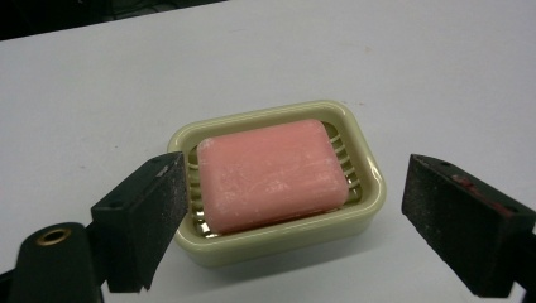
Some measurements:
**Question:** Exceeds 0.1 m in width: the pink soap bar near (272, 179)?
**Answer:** No

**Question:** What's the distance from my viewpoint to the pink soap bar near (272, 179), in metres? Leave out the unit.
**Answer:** 0.143

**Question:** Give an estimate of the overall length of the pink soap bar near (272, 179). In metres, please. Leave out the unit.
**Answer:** 0.073

